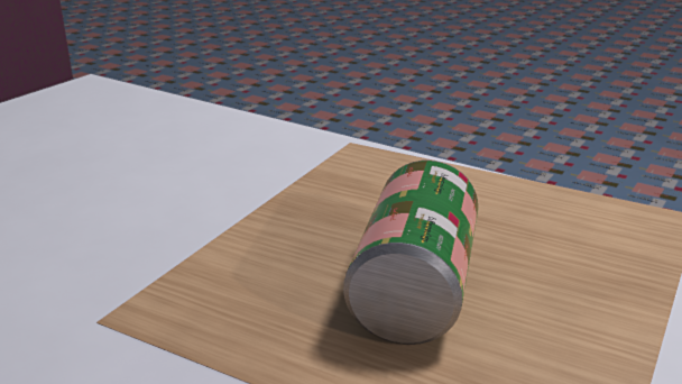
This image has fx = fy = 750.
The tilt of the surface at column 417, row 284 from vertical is 0 degrees.
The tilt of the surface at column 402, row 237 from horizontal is 5 degrees.
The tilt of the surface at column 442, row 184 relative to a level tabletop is 19 degrees.
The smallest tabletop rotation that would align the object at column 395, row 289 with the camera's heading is 13 degrees.
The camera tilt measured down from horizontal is 26 degrees.
